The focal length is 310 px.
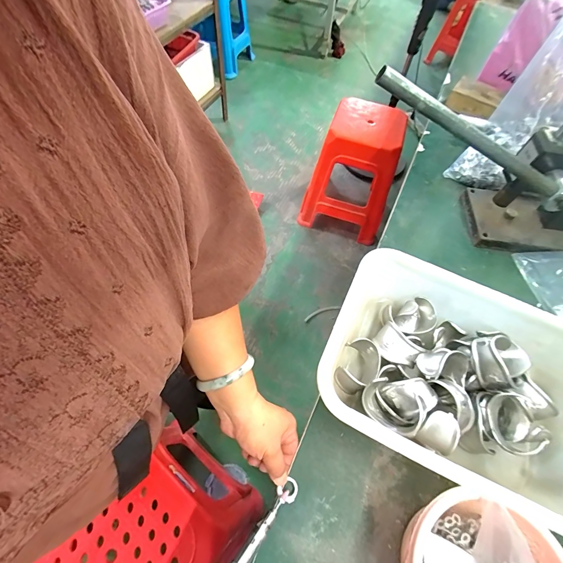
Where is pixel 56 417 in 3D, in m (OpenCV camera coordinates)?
(-0.107, 0.065, 0.146)

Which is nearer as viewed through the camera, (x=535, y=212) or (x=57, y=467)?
(x=57, y=467)

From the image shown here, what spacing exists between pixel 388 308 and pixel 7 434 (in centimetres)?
42.7

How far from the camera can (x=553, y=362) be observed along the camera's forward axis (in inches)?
16.68

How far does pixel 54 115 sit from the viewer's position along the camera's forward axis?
12.2 cm

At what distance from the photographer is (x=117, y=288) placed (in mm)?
155

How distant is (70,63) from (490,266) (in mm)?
629

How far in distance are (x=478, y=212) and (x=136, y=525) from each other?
862 mm

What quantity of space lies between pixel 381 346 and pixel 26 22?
16.56 inches

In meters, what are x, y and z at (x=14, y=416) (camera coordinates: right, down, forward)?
(-0.117, 0.059, 0.135)

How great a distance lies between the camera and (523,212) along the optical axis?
1.911 ft

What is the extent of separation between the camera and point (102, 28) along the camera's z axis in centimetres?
13.3

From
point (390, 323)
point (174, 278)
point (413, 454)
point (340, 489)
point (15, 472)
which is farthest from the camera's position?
point (390, 323)

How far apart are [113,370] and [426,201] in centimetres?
63.5

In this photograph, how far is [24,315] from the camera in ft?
0.42

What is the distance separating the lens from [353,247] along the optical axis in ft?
4.86

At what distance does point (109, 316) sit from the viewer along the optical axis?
0.15 meters

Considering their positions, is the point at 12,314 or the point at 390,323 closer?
the point at 12,314

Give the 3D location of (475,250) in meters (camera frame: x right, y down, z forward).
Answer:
(0.355, -0.056, 0.565)

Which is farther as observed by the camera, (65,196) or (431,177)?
(431,177)

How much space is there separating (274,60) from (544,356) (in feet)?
8.33

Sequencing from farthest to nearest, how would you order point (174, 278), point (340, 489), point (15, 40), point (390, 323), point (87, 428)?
point (390, 323)
point (340, 489)
point (174, 278)
point (87, 428)
point (15, 40)

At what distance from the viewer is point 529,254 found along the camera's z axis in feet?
1.82
